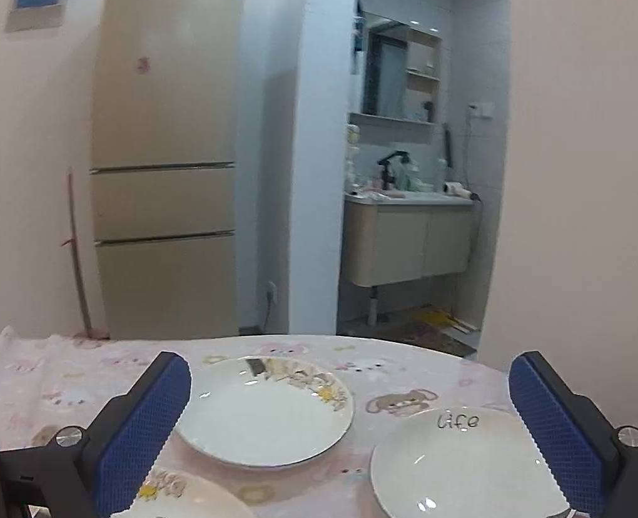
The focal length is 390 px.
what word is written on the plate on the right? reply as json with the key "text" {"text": "Life"}
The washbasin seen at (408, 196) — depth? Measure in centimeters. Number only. 180.7
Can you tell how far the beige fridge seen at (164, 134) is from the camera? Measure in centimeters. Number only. 115.8
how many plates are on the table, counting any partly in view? three plates
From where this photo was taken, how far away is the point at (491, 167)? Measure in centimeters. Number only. 196.3
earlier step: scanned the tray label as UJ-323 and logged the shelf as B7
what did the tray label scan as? UJ-323
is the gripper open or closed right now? it's open
